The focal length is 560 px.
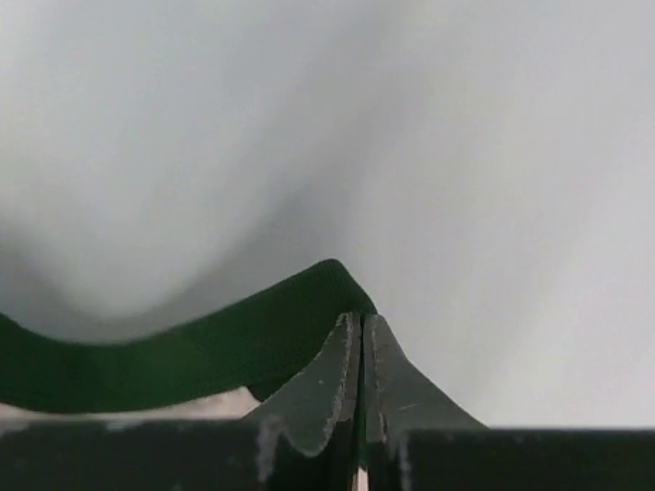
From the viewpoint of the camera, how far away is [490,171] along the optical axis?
0.263 m

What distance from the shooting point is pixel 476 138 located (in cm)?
25.8

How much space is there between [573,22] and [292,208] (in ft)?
0.528

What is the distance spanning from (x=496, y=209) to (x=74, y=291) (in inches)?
7.45

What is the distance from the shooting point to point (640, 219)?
295 millimetres

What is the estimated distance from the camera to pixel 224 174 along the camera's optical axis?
230 mm

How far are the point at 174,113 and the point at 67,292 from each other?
81mm

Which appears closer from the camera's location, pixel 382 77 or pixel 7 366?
pixel 7 366

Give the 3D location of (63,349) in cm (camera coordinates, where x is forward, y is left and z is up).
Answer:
(20.0, 9.3, -3.7)

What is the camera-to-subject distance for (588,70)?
0.881 feet

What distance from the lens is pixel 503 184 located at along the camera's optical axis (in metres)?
0.266

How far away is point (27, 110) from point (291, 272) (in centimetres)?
11.5

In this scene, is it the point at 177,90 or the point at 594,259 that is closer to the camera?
the point at 177,90

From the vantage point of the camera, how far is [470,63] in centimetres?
25.2

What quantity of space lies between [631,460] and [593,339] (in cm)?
30.4

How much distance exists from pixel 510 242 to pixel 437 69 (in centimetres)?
9.1

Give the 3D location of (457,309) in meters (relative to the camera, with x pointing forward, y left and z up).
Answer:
(0.271, -0.065, -0.032)

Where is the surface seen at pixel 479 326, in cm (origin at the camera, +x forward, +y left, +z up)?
(27.7, -7.7, -4.1)

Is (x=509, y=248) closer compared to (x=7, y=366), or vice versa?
(x=7, y=366)

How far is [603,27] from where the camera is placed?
267mm

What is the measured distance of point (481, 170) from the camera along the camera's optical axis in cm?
26.2
